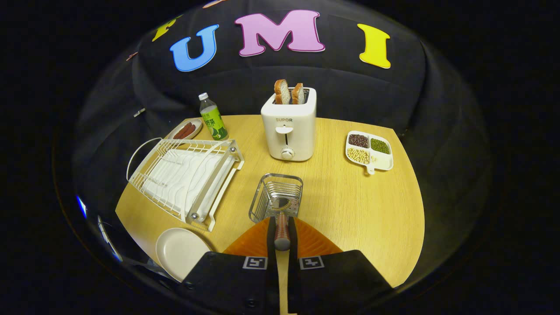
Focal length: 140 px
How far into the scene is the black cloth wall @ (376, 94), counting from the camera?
About 0.461 meters from the camera.
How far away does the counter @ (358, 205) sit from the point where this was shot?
Depth: 0.272 meters.
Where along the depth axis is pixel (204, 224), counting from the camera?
0.272 meters, roughly.
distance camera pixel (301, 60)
0.414 meters or so.
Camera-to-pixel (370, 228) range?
I'd say 0.229 meters.
